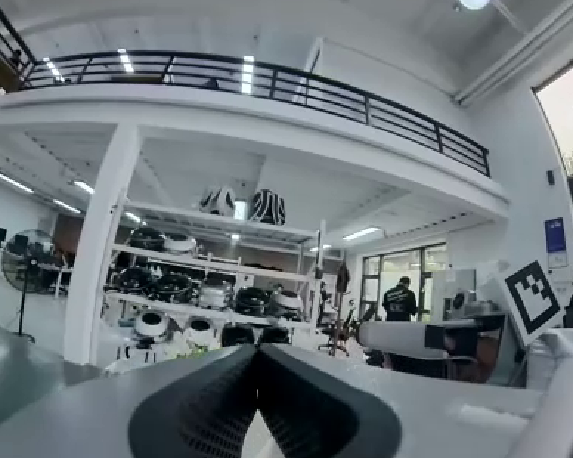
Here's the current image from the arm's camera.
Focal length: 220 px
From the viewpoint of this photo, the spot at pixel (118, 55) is 2.01 m away.
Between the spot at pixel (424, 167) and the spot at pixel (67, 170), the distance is 5.82 m.
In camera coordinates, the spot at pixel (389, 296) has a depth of 3.24 m.
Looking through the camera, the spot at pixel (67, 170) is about 2.99 m away.
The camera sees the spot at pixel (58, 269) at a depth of 3.34 m.
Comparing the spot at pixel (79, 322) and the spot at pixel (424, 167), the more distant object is the spot at pixel (424, 167).
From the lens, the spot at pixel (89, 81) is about 1.86 m away.
